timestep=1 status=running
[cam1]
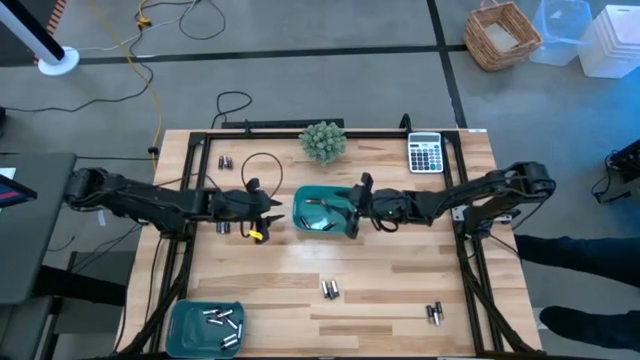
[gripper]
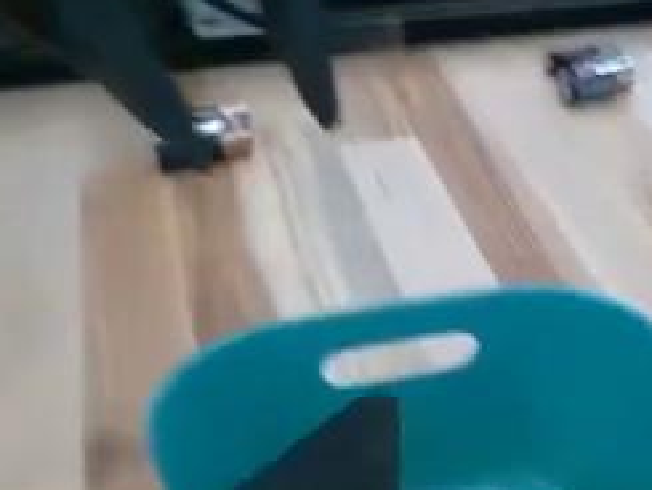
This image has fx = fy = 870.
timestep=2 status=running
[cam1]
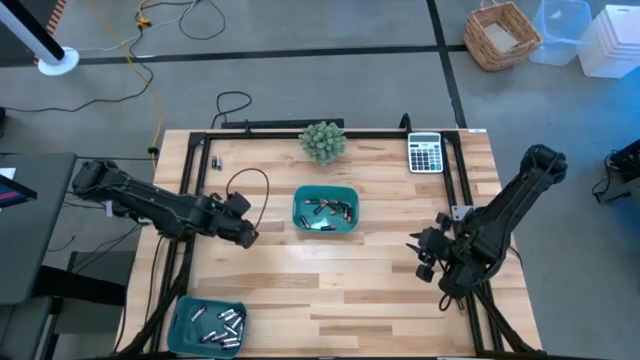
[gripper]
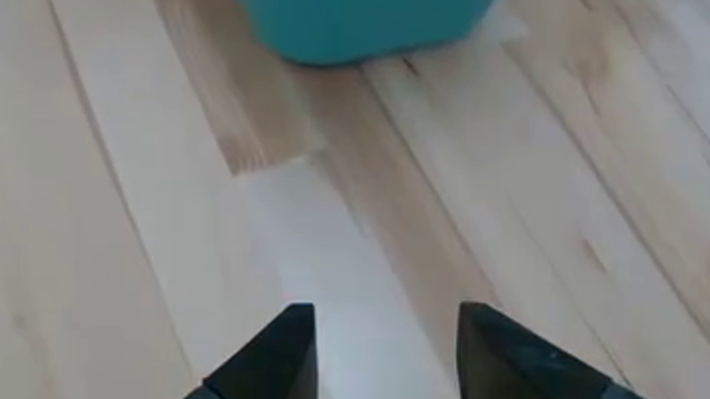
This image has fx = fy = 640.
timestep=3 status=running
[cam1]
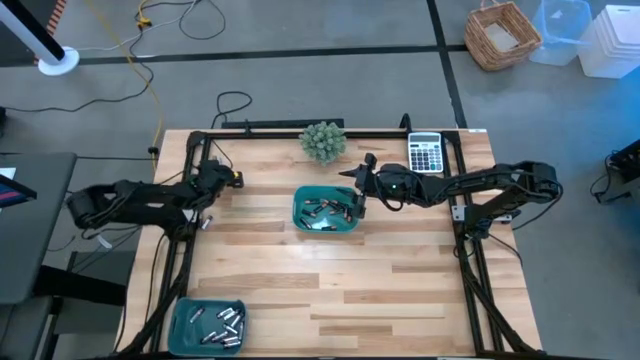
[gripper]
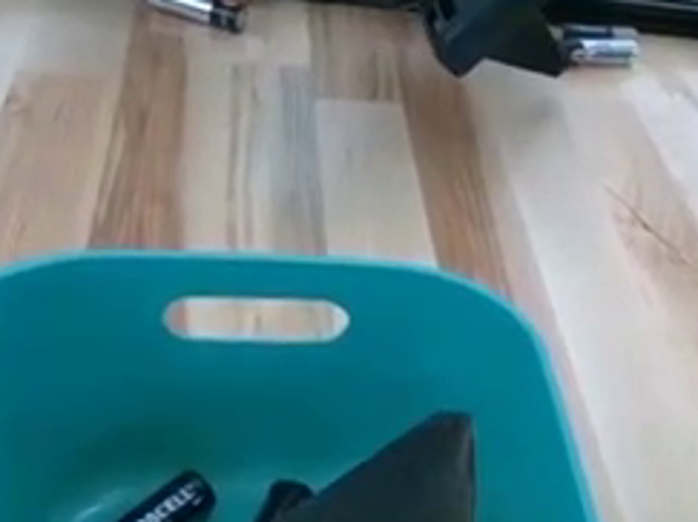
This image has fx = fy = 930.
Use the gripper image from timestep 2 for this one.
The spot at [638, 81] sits 13.2 inches from the camera.
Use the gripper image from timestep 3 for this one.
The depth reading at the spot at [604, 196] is 17.1 inches.
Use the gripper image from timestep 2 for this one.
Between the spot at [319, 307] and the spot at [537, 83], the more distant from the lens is the spot at [537, 83].
